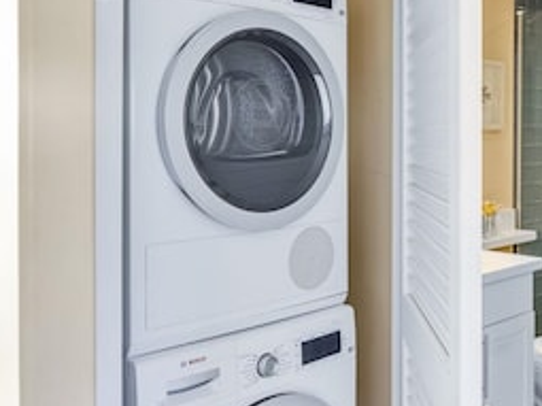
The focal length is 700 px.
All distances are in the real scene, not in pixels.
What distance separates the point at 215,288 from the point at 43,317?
0.44 meters

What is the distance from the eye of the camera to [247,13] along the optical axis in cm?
164

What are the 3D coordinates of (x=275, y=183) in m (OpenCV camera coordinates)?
(0.02, -0.05, 1.76)

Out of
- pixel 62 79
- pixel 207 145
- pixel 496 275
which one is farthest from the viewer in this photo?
pixel 496 275

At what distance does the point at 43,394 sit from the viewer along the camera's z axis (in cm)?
133

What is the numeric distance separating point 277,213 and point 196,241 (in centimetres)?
22

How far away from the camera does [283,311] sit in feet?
5.97

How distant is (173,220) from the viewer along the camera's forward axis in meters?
1.59

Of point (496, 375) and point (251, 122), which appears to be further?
point (496, 375)

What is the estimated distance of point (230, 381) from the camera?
66.8 inches

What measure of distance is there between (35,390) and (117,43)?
2.04ft

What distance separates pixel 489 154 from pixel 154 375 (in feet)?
7.07

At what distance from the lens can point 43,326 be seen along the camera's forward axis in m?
1.32

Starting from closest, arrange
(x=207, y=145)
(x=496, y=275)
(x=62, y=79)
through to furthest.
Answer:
1. (x=62, y=79)
2. (x=207, y=145)
3. (x=496, y=275)

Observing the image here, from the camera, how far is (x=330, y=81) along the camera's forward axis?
1.81 metres

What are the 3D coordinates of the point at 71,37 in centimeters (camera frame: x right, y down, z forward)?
(-34, -29, 130)

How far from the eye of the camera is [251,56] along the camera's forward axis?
171 cm

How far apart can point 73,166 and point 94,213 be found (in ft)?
0.33

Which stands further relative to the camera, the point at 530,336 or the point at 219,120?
the point at 530,336

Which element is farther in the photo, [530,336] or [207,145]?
[530,336]

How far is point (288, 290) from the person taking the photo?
5.96 feet

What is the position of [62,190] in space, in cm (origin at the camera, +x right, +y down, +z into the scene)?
(-34, -3, 132)

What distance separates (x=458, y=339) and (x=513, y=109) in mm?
2397
